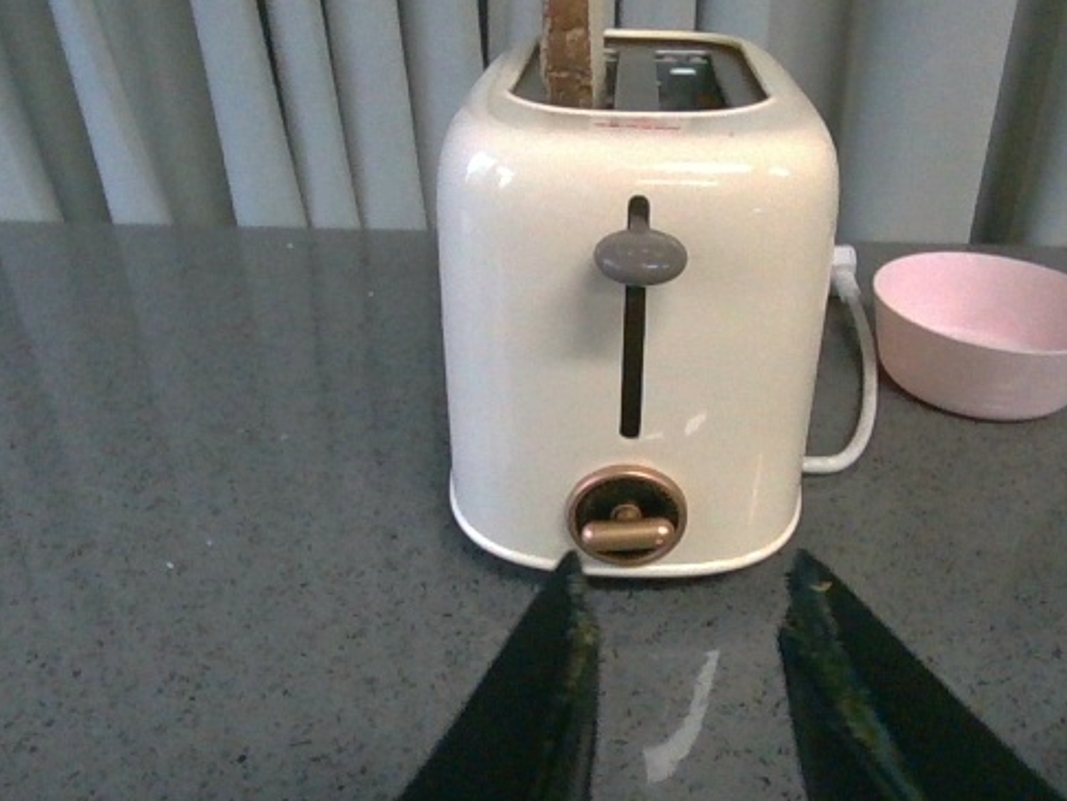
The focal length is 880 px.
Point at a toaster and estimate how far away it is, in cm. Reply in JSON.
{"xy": [633, 244], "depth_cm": 22.2}
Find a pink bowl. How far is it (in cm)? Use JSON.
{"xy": [1015, 365], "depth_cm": 39.3}
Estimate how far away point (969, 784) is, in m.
0.065
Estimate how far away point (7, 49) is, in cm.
59.5
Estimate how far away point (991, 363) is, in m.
0.394
